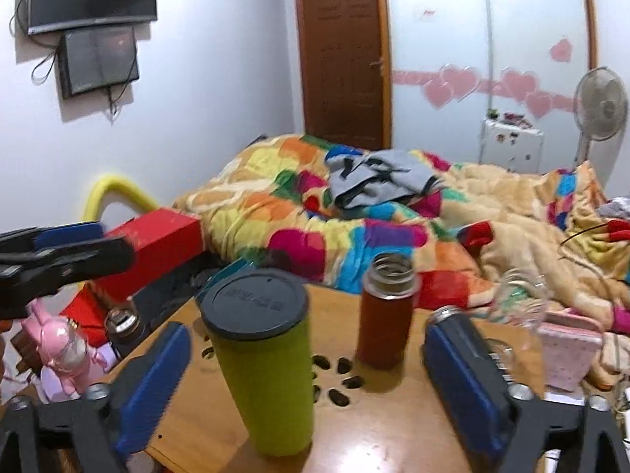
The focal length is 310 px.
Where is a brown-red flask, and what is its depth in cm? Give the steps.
Location: (387, 317)
Opposite edges: (359, 308), (412, 314)
Size in pixels = √((412 − 359)² + (314 − 308)²) = 53 px
Actual size ≈ 5.5 cm
Depth = focal length × actual size / size in pixels = 310 × 5.5 / 53 = 32.2 cm
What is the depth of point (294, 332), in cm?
16.7
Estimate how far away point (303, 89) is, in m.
2.806
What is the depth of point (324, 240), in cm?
67.1
